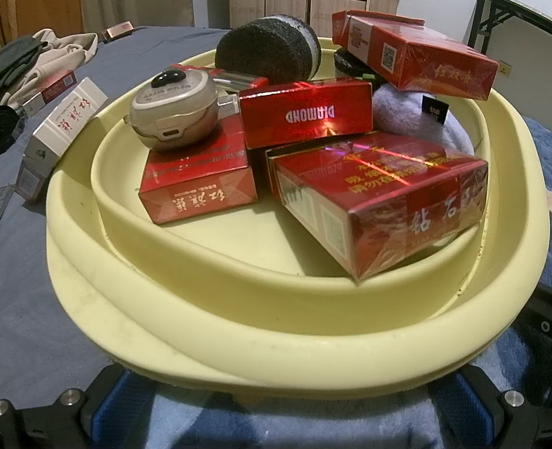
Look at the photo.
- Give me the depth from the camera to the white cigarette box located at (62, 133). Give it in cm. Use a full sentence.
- From where the picture was taken, the white cigarette box located at (62, 133) is about 11.8 cm away.
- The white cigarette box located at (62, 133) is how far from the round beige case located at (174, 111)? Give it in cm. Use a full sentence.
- A straight line from the round beige case located at (174, 111) to the white cigarette box located at (62, 133) would be 6.4 cm long.
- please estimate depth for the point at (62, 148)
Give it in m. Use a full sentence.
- Along the camera's viewing axis, the point at (62, 148) is 0.119 m out.
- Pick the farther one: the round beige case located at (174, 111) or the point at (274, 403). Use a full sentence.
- Measured from the camera, the farther of the round beige case located at (174, 111) and the point at (274, 403) is the round beige case located at (174, 111).
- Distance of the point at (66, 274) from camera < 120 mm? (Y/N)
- Y.
